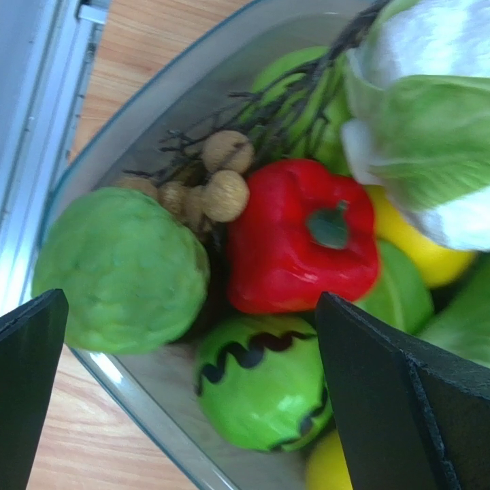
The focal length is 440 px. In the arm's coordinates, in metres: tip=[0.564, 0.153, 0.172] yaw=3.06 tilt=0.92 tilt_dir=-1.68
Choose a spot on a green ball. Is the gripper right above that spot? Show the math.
Green ball: pixel (121, 270)
Going straight down, the gripper lands at: (189, 299)
Offset right in the picture: about -0.026 m
Offset up in the picture: about 0.012 m
Picture right, in the arm's axes = (cos(yaw), sin(yaw)) = (cos(3.06), sin(3.06)) = (-0.997, 0.082)
Picture up, in the arm's axes = (-sin(yaw), cos(yaw)) = (-0.082, -0.997)
Move = offset right * picture right + offset up * picture up = -0.026 * (-0.997, 0.082) + 0.012 * (-0.082, -0.997) = (0.025, -0.014) m
New position = tip + move = (0.564, 0.153) + (0.025, -0.014) = (0.589, 0.139) m
Length of the move = sqrt(0.025^2 + (-0.014)^2) = 0.029 m
Lined up (within 0.02 m)? 0.029 >= 0.02, so no
